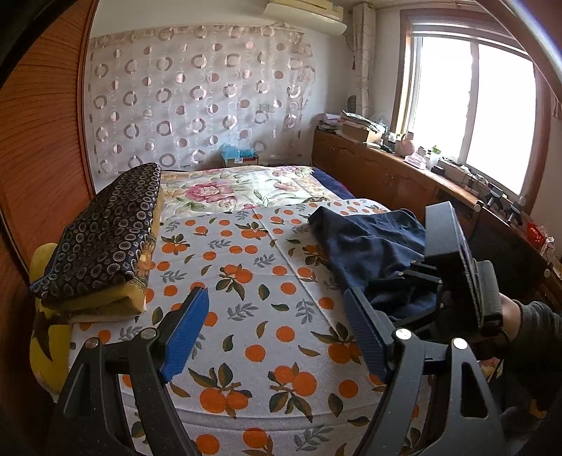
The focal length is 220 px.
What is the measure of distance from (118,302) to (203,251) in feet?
0.520

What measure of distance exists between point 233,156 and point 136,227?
5.853 ft

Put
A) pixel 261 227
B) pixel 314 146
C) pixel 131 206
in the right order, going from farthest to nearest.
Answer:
1. pixel 314 146
2. pixel 261 227
3. pixel 131 206

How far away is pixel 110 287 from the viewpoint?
179 mm

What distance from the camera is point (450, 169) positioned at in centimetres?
123.8

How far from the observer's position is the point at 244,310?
248 mm

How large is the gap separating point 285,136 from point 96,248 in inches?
86.45

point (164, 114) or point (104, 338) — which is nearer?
point (104, 338)

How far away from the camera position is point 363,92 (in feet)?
5.876

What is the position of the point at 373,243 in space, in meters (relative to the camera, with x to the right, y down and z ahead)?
(0.156, 0.011, 0.324)

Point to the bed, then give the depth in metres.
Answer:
[267,267], 0.314 metres

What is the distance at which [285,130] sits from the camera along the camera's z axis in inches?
81.45

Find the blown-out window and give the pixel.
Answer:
(471,112)

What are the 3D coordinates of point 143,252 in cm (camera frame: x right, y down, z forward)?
(-16.7, 2.0, 23.8)

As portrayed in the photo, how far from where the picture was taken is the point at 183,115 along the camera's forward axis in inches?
62.69

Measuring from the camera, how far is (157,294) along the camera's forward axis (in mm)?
245

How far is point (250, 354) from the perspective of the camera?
0.201 m

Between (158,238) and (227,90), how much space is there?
1868mm

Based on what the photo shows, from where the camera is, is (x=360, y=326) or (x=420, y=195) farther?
(x=420, y=195)
